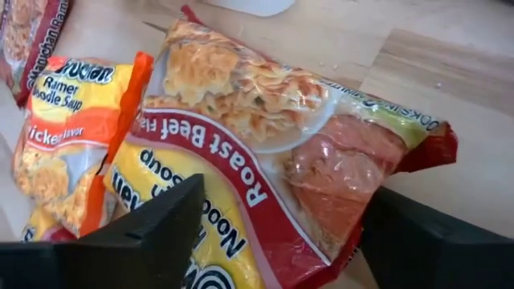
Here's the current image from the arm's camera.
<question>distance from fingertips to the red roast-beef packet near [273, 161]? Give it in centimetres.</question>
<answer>2.7 cm.</answer>
